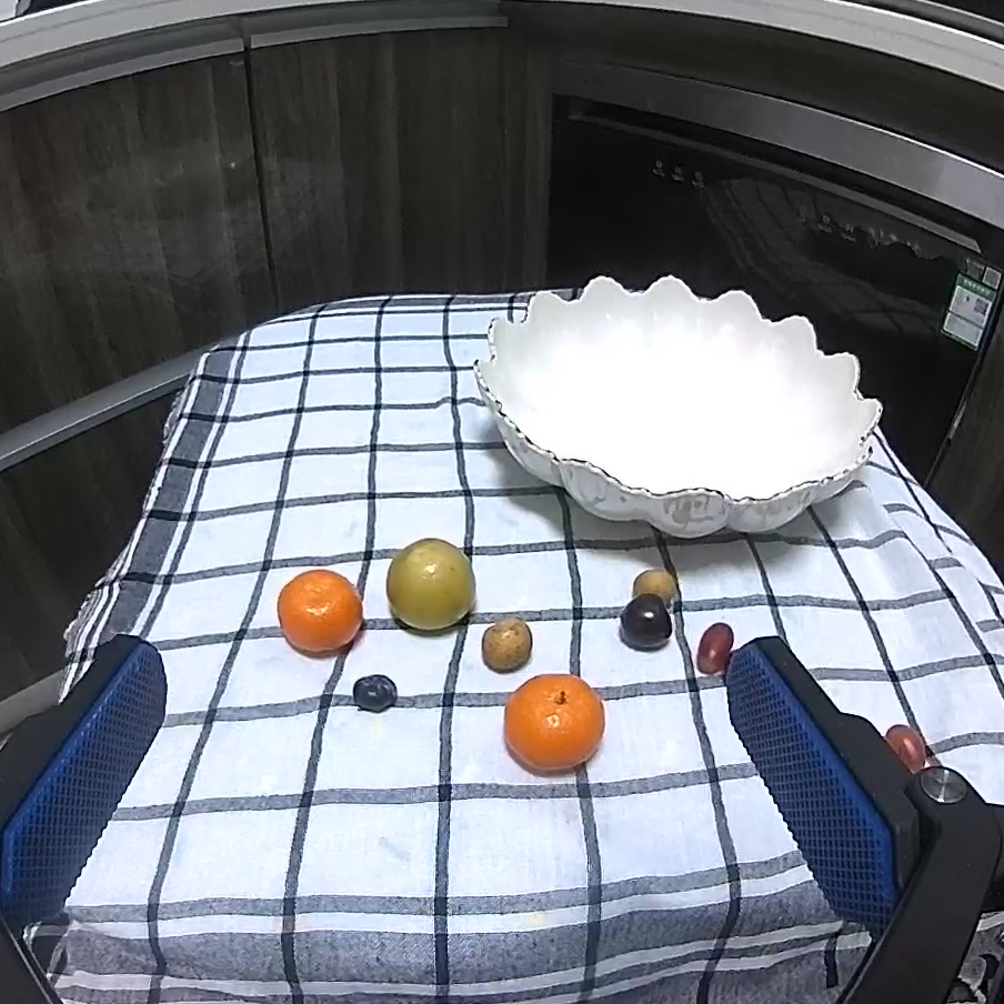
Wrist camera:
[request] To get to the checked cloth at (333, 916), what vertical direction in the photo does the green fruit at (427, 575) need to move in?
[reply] Down
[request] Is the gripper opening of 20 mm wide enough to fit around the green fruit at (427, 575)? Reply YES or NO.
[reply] NO
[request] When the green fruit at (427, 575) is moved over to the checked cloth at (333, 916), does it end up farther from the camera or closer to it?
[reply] Closer
